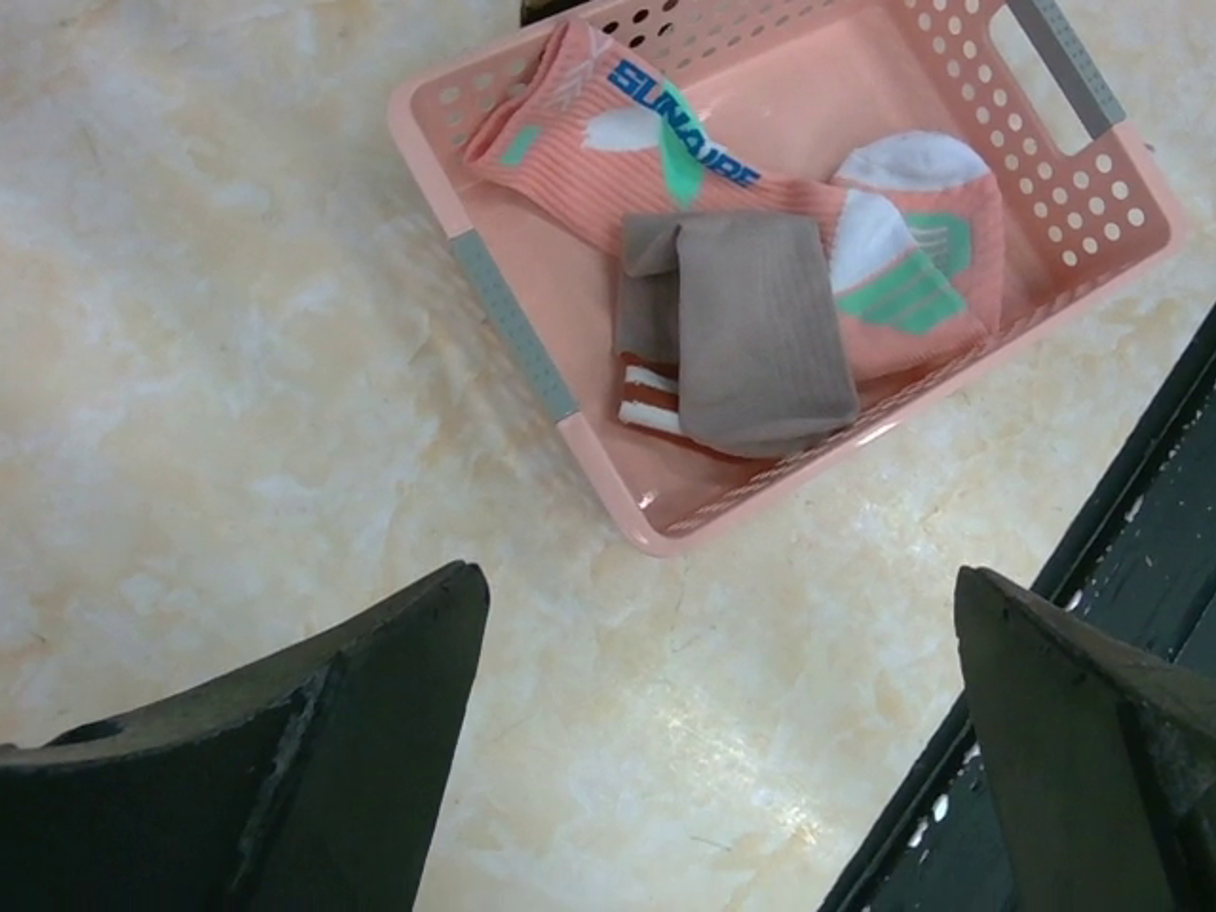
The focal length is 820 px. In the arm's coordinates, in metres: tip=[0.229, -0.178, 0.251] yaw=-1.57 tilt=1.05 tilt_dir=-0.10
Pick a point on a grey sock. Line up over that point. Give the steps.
Grey sock: at (726, 303)
Spot straight below the gripper: (620, 583)
Offset right in the picture ≈ 0.040 m
Offset up in the picture ≈ 0.120 m
Picture right, in the arm's axes = (cos(yaw), sin(yaw)) = (cos(-1.57), sin(-1.57)) = (0.001, -1.000)
Picture up, in the arm's axes = (-sin(yaw), cos(yaw)) = (1.000, 0.001)
Move = offset right · picture right + offset up · picture up = 0.040 · (0.001, -1.000) + 0.120 · (1.000, 0.001) = (0.120, -0.040) m
Target = tip + move = (0.229, -0.178) + (0.120, -0.040) = (0.349, -0.218) m
Length of the move = √(0.120² + (-0.040)²) = 0.126 m
Lined up already (within 0.02 m)? 0.126 ≥ 0.02, so no
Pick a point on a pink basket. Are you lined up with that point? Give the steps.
Pink basket: at (804, 75)
Spot straight below the gripper: (620, 583)
Offset right in the picture ≈ 0.087 m
Offset up in the picture ≈ 0.260 m
Picture right, in the arm's axes = (cos(yaw), sin(yaw)) = (cos(-1.57), sin(-1.57)) = (0.001, -1.000)
Picture up, in the arm's axes = (-sin(yaw), cos(yaw)) = (1.000, 0.001)
Move = offset right · picture right + offset up · picture up = 0.087 · (0.001, -1.000) + 0.260 · (1.000, 0.001) = (0.260, -0.087) m
Target = tip + move = (0.229, -0.178) + (0.260, -0.087) = (0.489, -0.265) m
Length of the move = √(0.260² + (-0.087)²) = 0.274 m
Lined up (within 0.02 m)? 0.274 ≥ 0.02, so no
